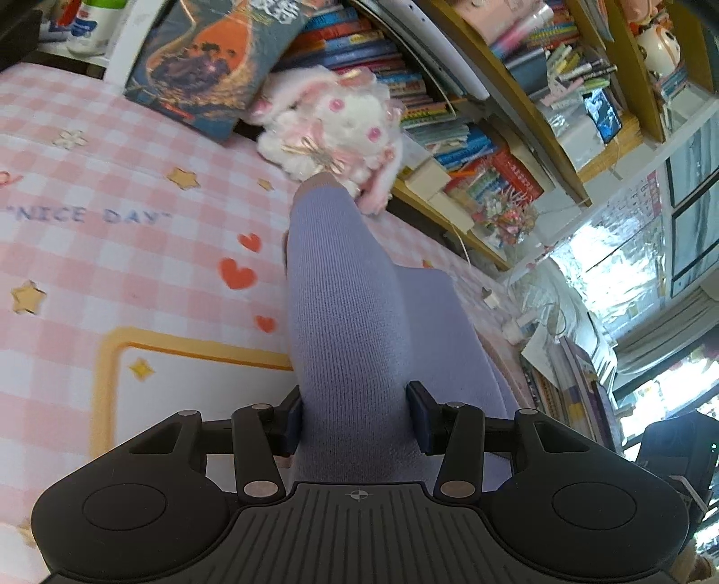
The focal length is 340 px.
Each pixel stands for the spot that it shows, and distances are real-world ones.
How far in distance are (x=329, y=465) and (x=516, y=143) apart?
716 mm

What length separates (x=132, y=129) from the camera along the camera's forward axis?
0.27 metres

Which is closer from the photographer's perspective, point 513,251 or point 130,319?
point 130,319

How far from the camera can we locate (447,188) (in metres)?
0.65

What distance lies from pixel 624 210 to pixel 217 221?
5.228 feet

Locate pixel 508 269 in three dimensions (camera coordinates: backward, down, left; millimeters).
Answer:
(-825, -107, -393)

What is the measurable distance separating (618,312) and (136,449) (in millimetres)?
2927

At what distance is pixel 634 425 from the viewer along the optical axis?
9.491ft

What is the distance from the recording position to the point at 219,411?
198 mm

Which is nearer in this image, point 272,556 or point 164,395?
point 272,556

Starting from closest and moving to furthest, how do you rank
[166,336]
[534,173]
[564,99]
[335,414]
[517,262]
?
[335,414], [166,336], [564,99], [534,173], [517,262]

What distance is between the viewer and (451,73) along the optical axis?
0.40 metres

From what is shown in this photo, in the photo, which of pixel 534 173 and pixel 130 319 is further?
pixel 534 173

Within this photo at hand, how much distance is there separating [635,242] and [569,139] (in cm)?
140.7

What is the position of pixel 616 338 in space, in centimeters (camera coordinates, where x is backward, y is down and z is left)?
(-254.8, 28.4, -247.8)

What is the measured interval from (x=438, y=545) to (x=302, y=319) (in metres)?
0.10

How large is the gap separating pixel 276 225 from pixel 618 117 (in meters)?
0.69

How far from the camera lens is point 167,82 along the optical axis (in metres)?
0.28

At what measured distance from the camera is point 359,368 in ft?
0.41

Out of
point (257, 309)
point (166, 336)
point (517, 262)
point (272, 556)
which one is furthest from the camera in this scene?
point (517, 262)

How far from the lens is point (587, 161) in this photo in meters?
0.55

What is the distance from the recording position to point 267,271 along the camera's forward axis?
11.81 inches

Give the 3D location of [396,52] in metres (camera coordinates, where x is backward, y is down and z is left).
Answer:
(-0.414, -0.406, -0.056)
